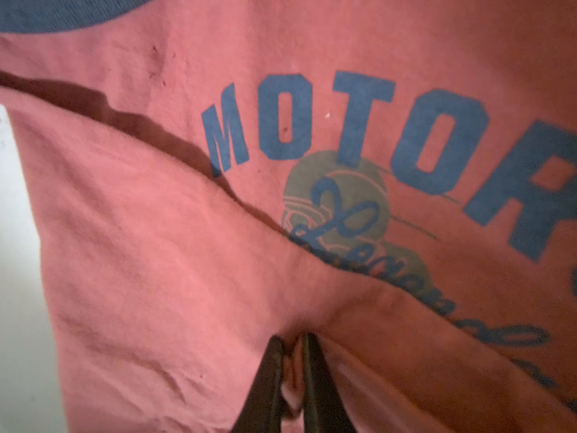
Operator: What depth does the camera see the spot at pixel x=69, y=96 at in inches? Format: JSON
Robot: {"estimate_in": 4}
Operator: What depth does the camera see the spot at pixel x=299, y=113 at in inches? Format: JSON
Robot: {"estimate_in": 3}
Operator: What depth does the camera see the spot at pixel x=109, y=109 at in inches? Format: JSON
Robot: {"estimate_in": 4}
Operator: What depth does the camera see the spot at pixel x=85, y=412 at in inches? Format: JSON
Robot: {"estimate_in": 5}
